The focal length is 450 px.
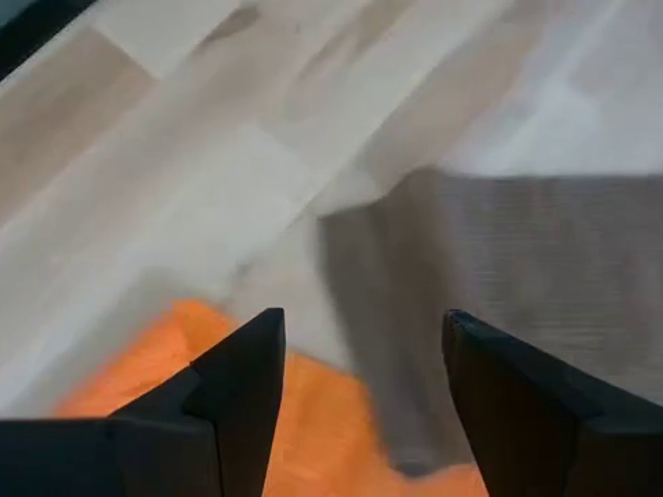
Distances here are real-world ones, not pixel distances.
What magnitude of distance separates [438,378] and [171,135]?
5.62 inches

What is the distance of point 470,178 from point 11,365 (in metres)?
0.189

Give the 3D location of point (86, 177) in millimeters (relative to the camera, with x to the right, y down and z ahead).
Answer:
(-100, -29, 179)

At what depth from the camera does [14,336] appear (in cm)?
16.3

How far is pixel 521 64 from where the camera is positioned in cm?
19.6

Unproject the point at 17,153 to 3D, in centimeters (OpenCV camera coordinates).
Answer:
(-13.0, -3.9, 18.1)

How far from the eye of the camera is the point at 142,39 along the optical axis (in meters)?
0.196

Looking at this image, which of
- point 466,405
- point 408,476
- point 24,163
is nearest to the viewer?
point 466,405

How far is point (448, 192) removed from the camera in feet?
0.591

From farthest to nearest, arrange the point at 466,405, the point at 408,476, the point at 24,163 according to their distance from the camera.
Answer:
the point at 24,163 → the point at 408,476 → the point at 466,405

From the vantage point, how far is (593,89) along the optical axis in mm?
194

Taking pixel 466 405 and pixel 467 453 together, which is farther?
pixel 467 453

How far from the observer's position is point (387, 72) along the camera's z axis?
194mm

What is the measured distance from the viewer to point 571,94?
193 millimetres

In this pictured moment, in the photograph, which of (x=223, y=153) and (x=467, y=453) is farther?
(x=223, y=153)

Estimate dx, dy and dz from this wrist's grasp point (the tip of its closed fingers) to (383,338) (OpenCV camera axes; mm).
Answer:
(10, 14, 56)

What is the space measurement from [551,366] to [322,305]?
10.1 cm

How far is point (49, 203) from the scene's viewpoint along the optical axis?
0.577 ft

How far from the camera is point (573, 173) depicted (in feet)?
0.602

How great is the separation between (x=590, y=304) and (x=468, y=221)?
5.5cm

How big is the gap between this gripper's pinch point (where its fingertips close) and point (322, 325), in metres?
0.059

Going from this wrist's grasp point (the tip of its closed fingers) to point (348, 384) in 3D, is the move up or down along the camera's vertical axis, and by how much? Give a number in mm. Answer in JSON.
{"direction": "down", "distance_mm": 30}

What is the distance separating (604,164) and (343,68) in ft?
0.382

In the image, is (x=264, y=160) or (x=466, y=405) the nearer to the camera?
(x=466, y=405)

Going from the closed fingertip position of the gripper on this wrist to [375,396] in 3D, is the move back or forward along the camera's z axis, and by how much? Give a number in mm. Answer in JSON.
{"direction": "forward", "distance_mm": 50}

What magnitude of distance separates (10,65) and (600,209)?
0.840 feet

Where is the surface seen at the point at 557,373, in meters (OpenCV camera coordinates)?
(0.036, 0.020, 0.072)
